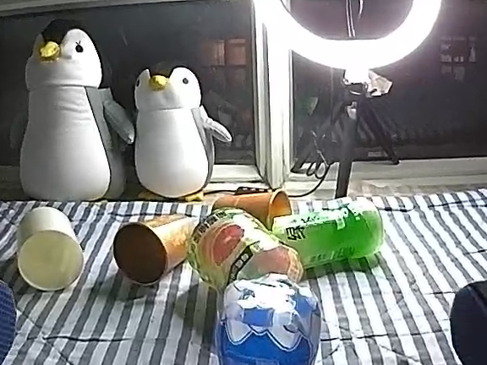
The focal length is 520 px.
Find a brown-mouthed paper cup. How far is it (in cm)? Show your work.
Location: (150, 247)
Opposite edges: (150, 219), (164, 275)
Size in pixels = √((164 − 150)² + (275 − 219)²) = 58 px
Physical size ≈ 6.1 cm
Distance from the camera = focal length × physical size ÷ size in pixels = 520 × 6.1 ÷ 58 = 54.7 cm
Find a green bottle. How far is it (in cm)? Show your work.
Location: (338, 232)
Opposite edges: (324, 208), (334, 261)
Size in pixels = √((334 − 324)² + (261 − 208)²) = 54 px
Physical size ≈ 6.1 cm
Distance from the camera = focal length × physical size ÷ size in pixels = 520 × 6.1 ÷ 54 = 58.7 cm
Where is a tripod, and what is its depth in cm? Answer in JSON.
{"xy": [352, 111], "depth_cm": 76.8}
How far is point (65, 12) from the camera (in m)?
0.851
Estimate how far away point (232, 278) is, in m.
0.462
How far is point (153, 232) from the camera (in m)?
0.537
